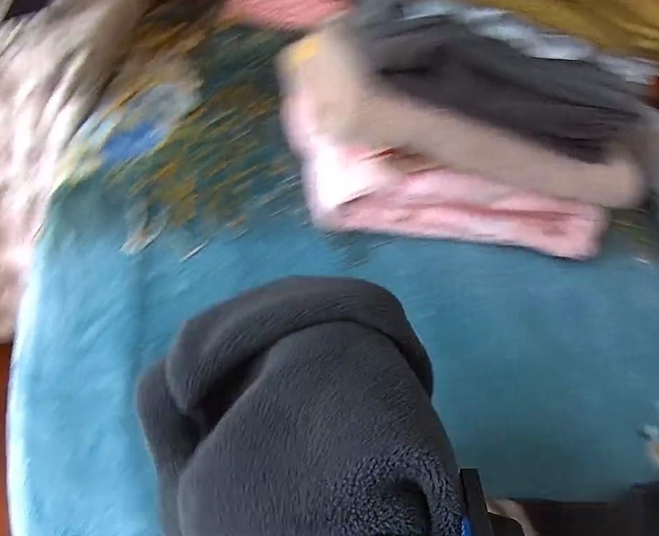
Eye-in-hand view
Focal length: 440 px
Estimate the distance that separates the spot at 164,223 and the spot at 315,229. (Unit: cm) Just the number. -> 12
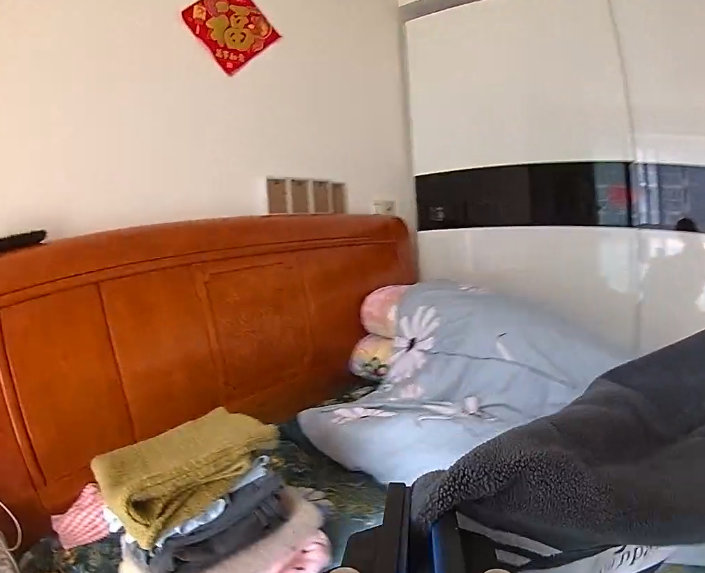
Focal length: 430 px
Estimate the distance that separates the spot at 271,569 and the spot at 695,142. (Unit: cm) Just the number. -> 198
